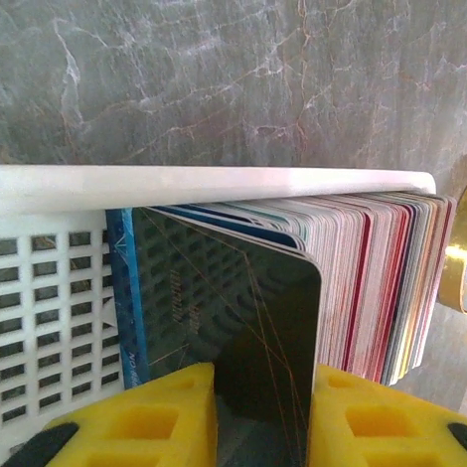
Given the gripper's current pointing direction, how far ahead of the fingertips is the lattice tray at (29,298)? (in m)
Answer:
It's 0.019m.
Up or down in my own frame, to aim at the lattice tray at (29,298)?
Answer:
Go up to aim at the lattice tray at (29,298).
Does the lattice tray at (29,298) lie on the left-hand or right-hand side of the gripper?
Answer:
Left, judging by the image.
